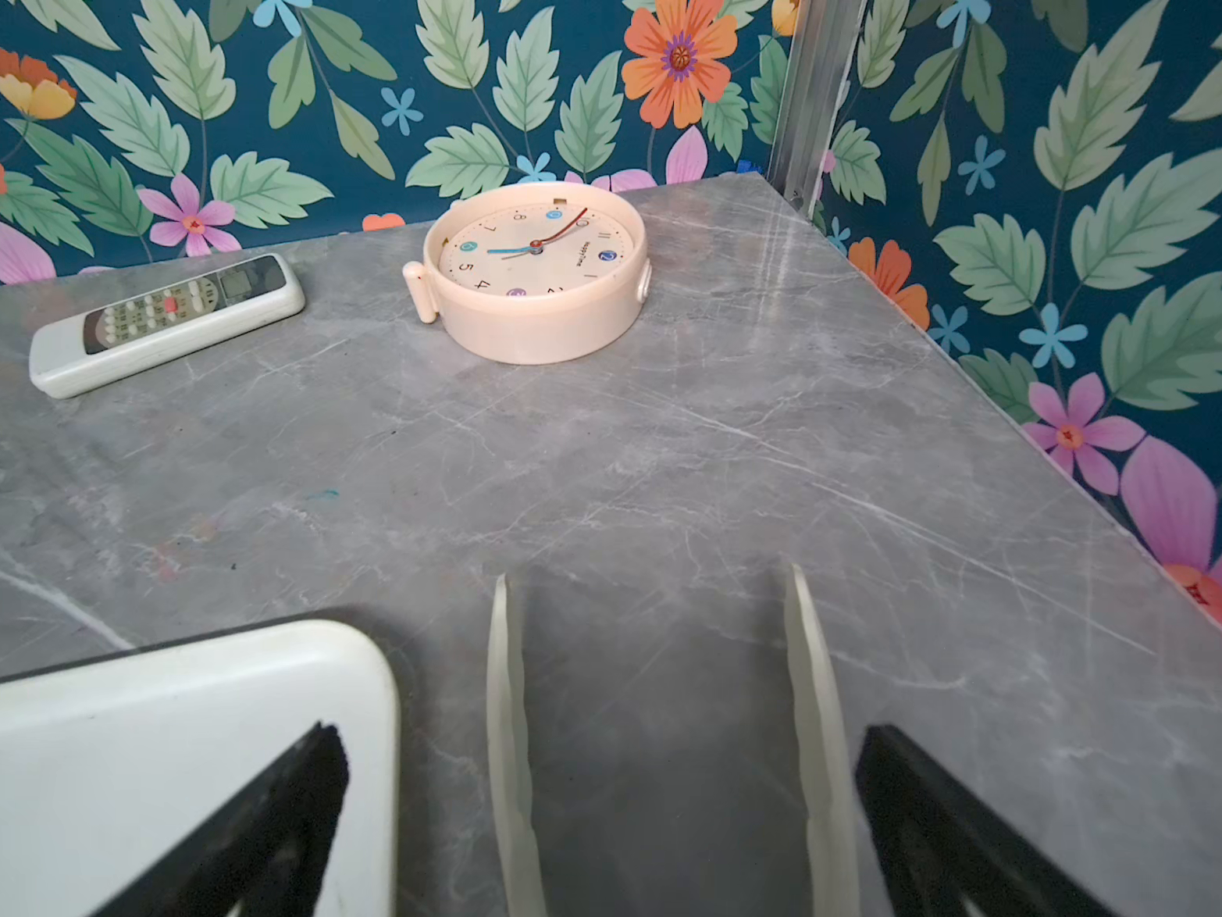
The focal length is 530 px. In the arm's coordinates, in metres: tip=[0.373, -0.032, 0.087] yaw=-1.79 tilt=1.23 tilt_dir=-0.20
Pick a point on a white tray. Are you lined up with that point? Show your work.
White tray: at (5, 798)
Where the gripper would land if lowered vertically: (609, 841)
Error right in the picture ≈ -0.180 m
Error up in the picture ≈ 0.013 m
Picture right, in the arm's axes = (cos(yaw), sin(yaw)) = (cos(-1.79), sin(-1.79)) = (-0.217, -0.976)
Picture up, in the arm's axes = (-sin(yaw), cos(yaw)) = (0.976, -0.217)
Move = error right * picture right + error up * picture up = -0.180 * (-0.217, -0.976) + 0.013 * (0.976, -0.217) = (0.052, 0.173) m
Target = tip + move = (0.373, -0.032) + (0.052, 0.173) = (0.425, 0.141) m
Distance to move = sqrt(0.052^2 + 0.173^2) = 0.181 m
Lined up (within 0.02 m)? 0.181 >= 0.02, so no
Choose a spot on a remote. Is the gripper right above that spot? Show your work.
Remote: at (108, 343)
Where the gripper would land if lowered vertically: (609, 841)
Error right in the picture ≈ -0.262 m
Error up in the picture ≈ 0.209 m
Picture right, in the arm's axes = (cos(yaw), sin(yaw)) = (cos(-1.79), sin(-1.79)) = (-0.217, -0.976)
Picture up, in the arm's axes = (-sin(yaw), cos(yaw)) = (0.976, -0.217)
Move = error right * picture right + error up * picture up = -0.262 * (-0.217, -0.976) + 0.209 * (0.976, -0.217) = (0.261, 0.210) m
Target = tip + move = (0.373, -0.032) + (0.261, 0.210) = (0.634, 0.178) m
Distance to move = sqrt(0.261^2 + 0.210^2) = 0.335 m
Lined up (within 0.02 m)? 0.335 >= 0.02, so no
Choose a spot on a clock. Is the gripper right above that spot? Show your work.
Clock: at (530, 275)
Where the gripper would land if lowered vertically: (609, 841)
Error right in the picture ≈ -0.034 m
Error up in the picture ≈ 0.226 m
Picture right, in the arm's axes = (cos(yaw), sin(yaw)) = (cos(-1.79), sin(-1.79)) = (-0.217, -0.976)
Picture up, in the arm's axes = (-sin(yaw), cos(yaw)) = (0.976, -0.217)
Move = error right * picture right + error up * picture up = -0.034 * (-0.217, -0.976) + 0.226 * (0.976, -0.217) = (0.228, -0.016) m
Target = tip + move = (0.373, -0.032) + (0.228, -0.016) = (0.601, -0.048) m
Distance to move = sqrt(0.228^2 + (-0.016)^2) = 0.229 m
Lined up (within 0.02 m)? 0.229 >= 0.02, so no
